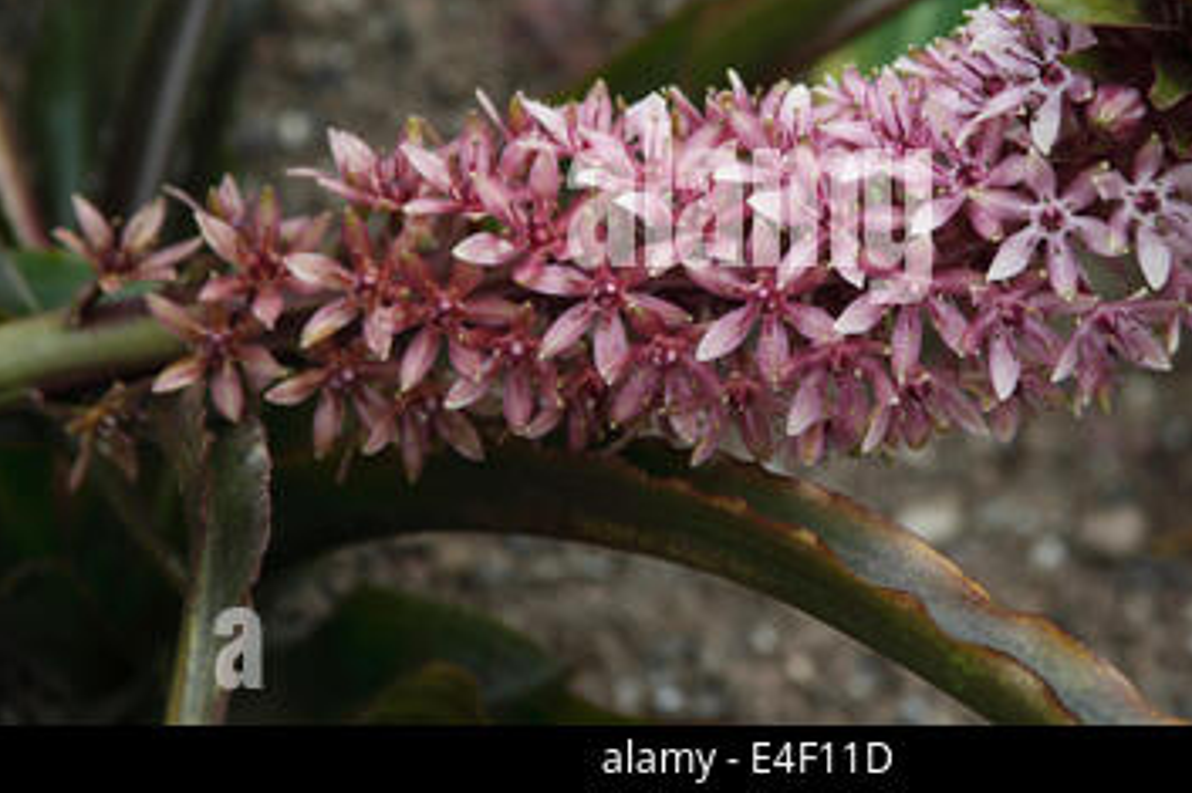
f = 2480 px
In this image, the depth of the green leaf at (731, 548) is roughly 19 in.
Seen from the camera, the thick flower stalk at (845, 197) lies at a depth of 18 in.
